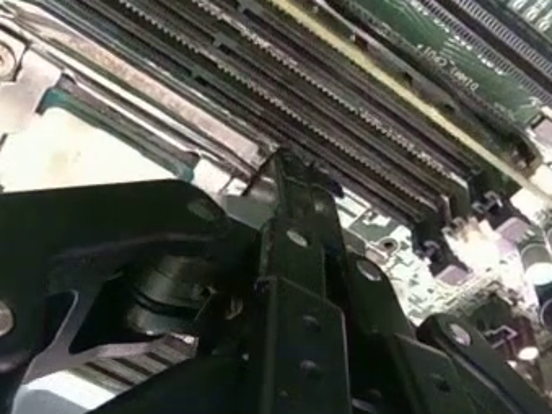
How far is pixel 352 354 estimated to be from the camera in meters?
0.105

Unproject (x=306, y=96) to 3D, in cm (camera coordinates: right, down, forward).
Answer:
(0.7, -2.6, 15.6)

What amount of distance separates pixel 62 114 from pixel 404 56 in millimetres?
83

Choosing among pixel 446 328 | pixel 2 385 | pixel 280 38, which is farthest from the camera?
pixel 280 38

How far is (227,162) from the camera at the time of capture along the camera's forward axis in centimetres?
16.8

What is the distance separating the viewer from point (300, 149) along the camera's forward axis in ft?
0.538

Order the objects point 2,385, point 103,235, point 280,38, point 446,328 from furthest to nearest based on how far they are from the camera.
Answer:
point 280,38 → point 446,328 → point 103,235 → point 2,385

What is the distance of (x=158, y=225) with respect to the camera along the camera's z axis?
0.101m

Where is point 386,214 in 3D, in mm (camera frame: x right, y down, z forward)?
(29, 2, 172)

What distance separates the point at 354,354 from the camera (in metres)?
0.105

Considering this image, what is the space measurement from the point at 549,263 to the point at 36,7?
0.144 metres

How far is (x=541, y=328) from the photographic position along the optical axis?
19.8 centimetres

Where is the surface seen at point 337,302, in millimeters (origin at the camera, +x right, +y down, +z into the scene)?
(11, 17, 115)

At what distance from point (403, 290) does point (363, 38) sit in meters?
0.081

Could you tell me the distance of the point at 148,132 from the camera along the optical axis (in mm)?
163

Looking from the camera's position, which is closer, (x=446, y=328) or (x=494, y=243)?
(x=446, y=328)

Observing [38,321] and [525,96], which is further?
[525,96]

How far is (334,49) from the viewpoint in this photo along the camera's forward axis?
0.148m

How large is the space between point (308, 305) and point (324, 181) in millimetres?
66

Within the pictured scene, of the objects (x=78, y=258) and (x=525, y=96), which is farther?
(x=525, y=96)

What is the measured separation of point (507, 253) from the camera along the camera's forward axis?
183 mm

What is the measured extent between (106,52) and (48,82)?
1.6 cm

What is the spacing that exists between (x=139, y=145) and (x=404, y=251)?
8.0 centimetres
